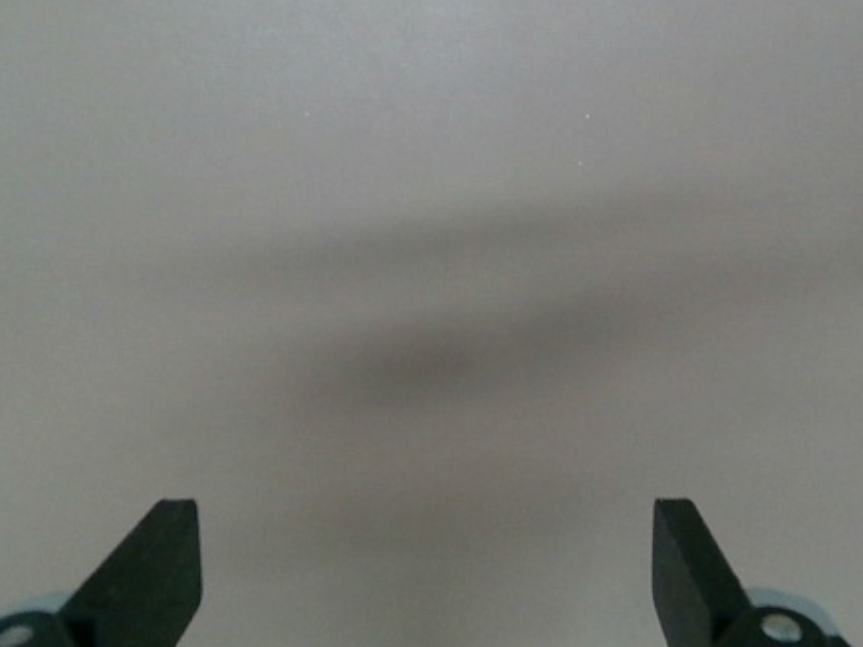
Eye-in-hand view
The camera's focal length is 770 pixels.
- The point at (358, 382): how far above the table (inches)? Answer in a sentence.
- Its height is 0.0 inches.
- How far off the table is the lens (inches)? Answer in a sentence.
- It's 21.4 inches up.
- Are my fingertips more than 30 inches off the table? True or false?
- false
